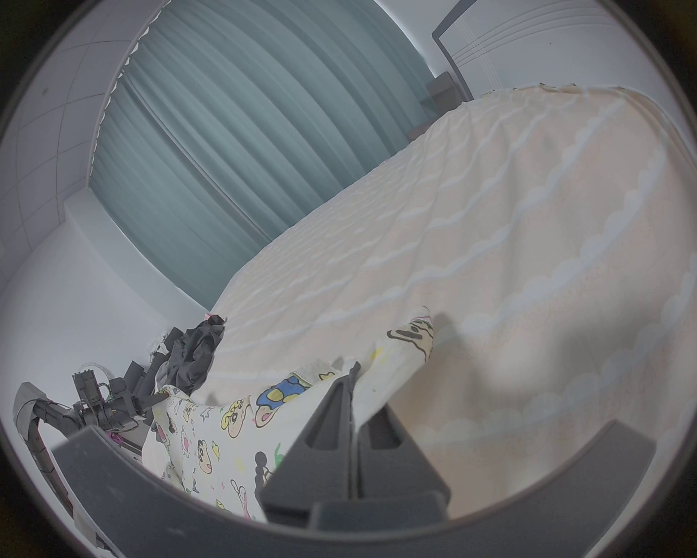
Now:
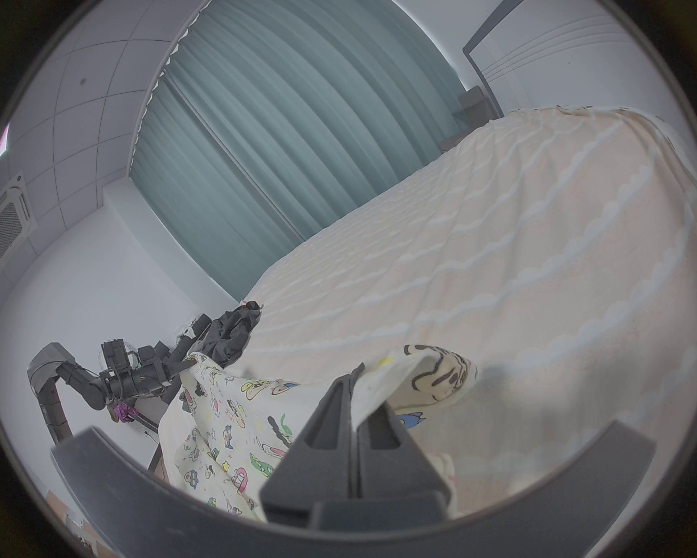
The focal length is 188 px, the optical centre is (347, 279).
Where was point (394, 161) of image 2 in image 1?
[359, 152]
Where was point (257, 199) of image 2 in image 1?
[219, 201]
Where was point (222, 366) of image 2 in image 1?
[189, 394]
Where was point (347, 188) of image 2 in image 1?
[312, 183]
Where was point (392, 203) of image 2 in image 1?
[359, 196]
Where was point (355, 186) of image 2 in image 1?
[320, 180]
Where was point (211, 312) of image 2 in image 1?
[181, 324]
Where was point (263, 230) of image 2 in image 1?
[227, 233]
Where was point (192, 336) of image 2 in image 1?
[165, 352]
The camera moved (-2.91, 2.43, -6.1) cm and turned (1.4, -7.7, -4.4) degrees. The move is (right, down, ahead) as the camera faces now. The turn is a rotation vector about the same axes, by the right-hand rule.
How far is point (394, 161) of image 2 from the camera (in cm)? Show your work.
In image 1: (359, 152)
Lens distortion: too large to triangulate
Depth ≈ 117.4 cm
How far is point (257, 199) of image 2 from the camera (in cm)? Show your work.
In image 1: (219, 201)
Lens distortion: too large to triangulate
Depth ≈ 152.4 cm
